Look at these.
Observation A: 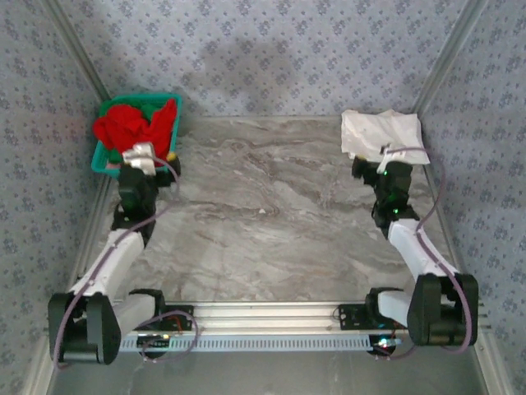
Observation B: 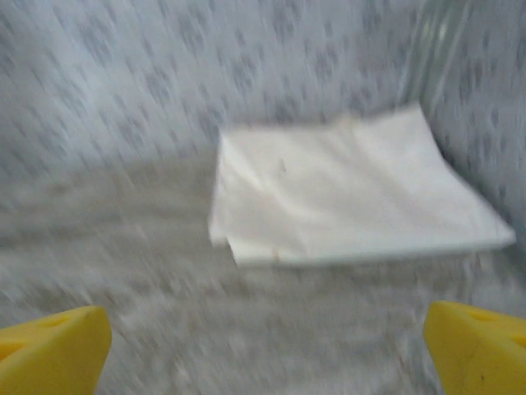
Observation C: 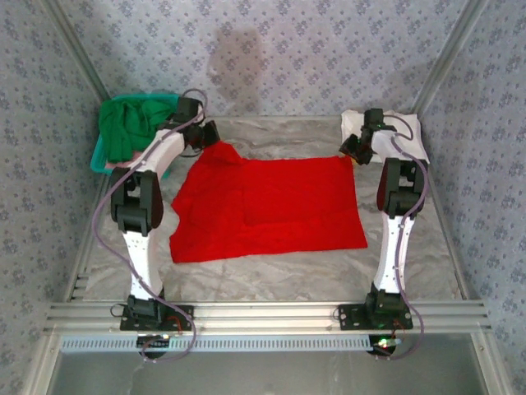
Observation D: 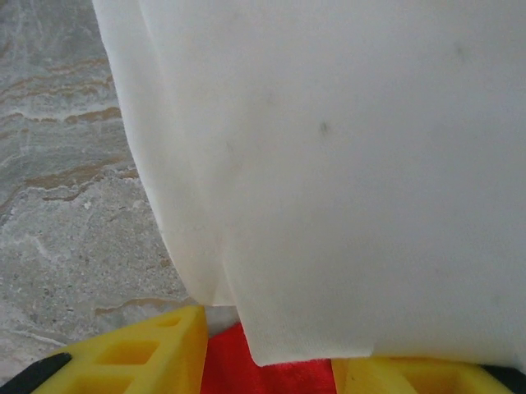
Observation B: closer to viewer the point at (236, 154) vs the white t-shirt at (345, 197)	the white t-shirt at (345, 197)
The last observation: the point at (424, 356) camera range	63 mm
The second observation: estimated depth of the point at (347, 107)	497 mm
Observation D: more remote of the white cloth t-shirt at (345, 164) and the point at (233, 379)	the point at (233, 379)
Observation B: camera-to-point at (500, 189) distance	370 mm
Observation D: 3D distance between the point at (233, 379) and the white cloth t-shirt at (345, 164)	82 mm
